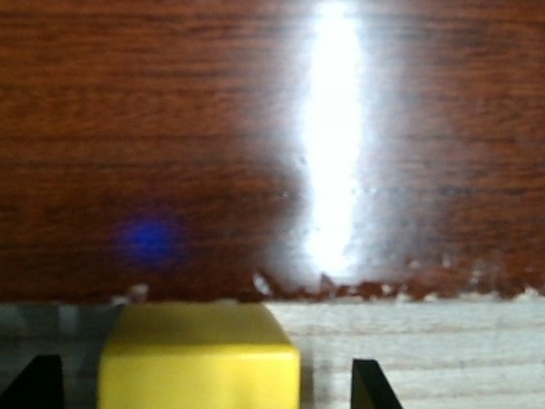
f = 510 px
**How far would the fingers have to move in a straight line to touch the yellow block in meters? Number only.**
0.046

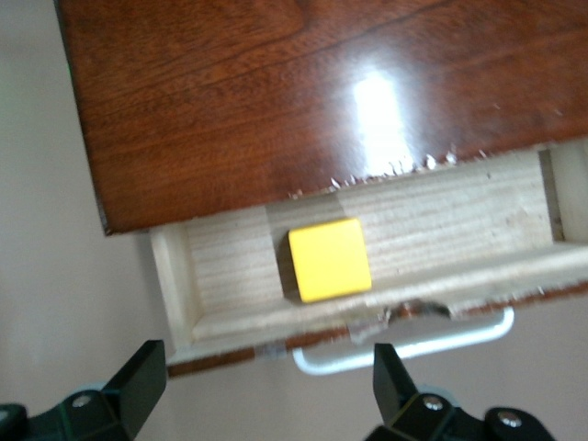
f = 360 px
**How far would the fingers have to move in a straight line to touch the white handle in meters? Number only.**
0.185

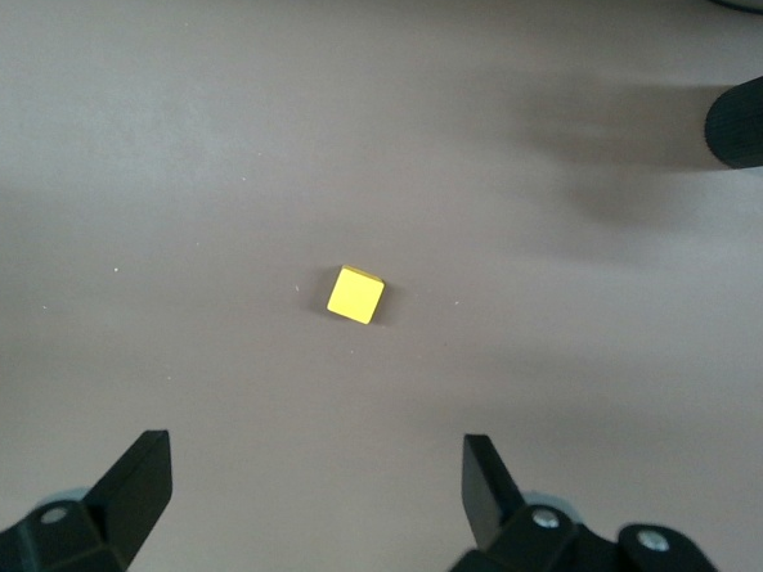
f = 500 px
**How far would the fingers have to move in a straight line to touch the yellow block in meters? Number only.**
0.388

